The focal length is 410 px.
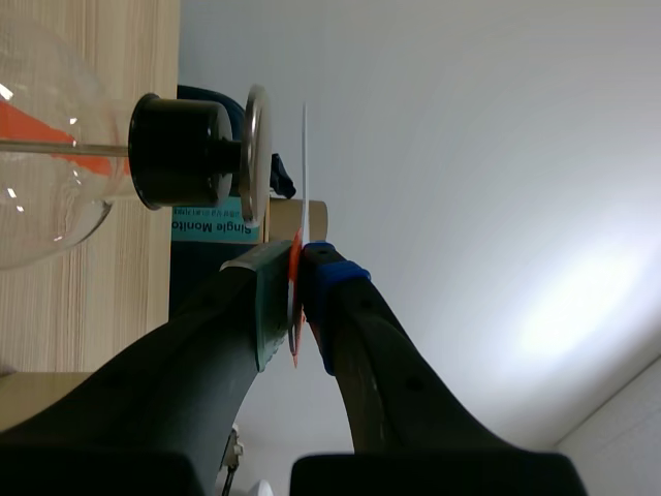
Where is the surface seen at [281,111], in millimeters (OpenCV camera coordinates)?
(-135, -326, 978)

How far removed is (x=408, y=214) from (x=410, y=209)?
0.73 inches

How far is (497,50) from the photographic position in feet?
2.953

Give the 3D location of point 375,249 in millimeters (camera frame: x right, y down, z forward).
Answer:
(120, 13, 1269)

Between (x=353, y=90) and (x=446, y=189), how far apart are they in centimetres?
38.3

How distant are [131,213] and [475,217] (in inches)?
39.54

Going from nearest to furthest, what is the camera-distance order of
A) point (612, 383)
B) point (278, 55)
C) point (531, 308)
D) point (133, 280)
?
point (133, 280) < point (278, 55) < point (531, 308) < point (612, 383)

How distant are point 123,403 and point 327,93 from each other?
976 mm

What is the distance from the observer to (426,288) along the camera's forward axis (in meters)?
1.391

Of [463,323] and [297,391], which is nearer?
[463,323]

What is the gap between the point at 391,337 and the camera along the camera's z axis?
0.078 m

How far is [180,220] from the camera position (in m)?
0.565

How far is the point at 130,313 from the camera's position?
15.42 inches

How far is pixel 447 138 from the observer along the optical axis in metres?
1.033

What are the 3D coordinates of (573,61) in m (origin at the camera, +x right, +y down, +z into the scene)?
(0.544, -0.423, 0.916)

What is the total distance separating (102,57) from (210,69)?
2.102 ft

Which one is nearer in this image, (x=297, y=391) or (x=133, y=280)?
(x=133, y=280)

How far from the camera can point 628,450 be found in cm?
177.8

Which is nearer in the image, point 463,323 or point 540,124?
point 540,124

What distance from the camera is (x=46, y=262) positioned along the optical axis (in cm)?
26.7

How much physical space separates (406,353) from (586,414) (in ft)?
8.119

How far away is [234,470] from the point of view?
2.155m

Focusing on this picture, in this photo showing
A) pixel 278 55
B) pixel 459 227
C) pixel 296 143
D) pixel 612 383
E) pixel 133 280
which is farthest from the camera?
pixel 612 383
